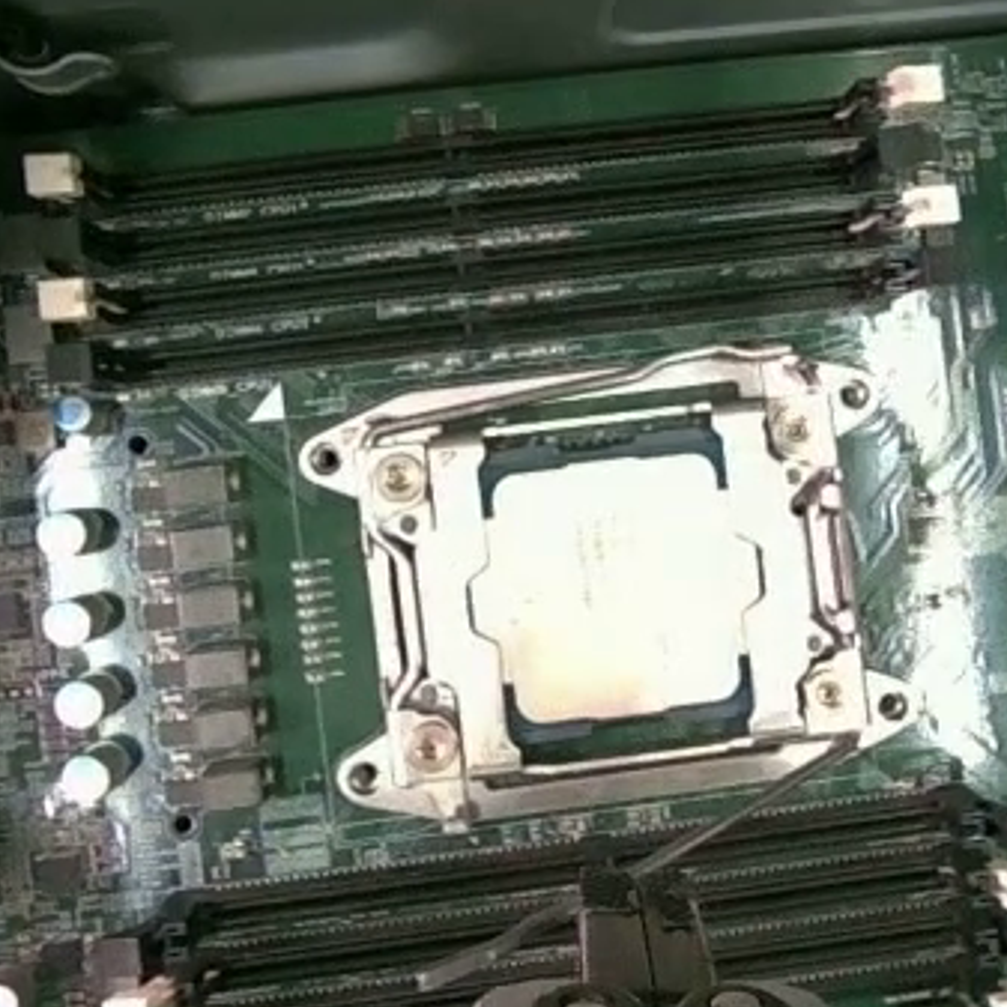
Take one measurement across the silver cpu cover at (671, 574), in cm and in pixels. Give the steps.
Actual span ≈ 8.4 cm
Edge pixels: (373, 614), (850, 551)
Apparent span = √((850 - 373)² + (614 - 551)²) = 481 px
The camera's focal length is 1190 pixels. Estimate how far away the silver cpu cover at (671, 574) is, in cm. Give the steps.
Depth = focal length · actual span / apparent span = 1190 · 8.4 / 481 = 20.8 cm
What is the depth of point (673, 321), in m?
0.210
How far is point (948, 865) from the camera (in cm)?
20.7
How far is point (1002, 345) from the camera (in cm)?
21.5
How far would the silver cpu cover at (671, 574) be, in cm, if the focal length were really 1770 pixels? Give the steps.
Depth = focal length · actual span / apparent span = 1770 · 8.4 / 481 = 30.9 cm
